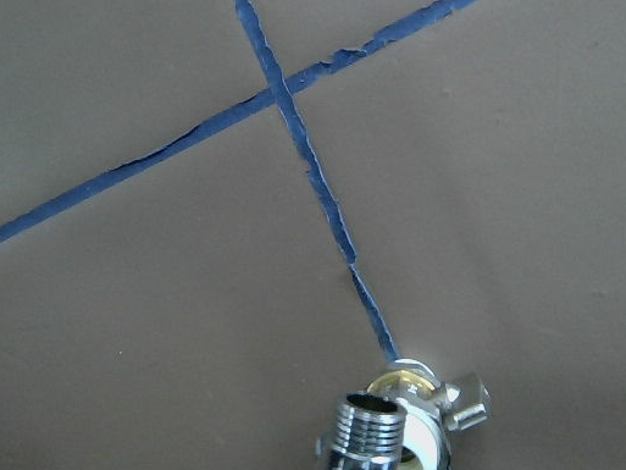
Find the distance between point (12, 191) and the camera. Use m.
The depth of point (12, 191) is 0.360 meters.

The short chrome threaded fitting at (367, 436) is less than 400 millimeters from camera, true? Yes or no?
Yes

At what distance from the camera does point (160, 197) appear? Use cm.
The estimated depth of point (160, 197) from the camera is 33.5 centimeters.

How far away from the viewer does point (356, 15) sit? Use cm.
Measured from the camera, point (356, 15) is 30.1 centimeters away.

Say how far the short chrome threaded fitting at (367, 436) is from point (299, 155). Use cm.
Between the short chrome threaded fitting at (367, 436) and point (299, 155), the distance is 18.0 centimeters.

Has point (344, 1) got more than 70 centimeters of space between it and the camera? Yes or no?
No

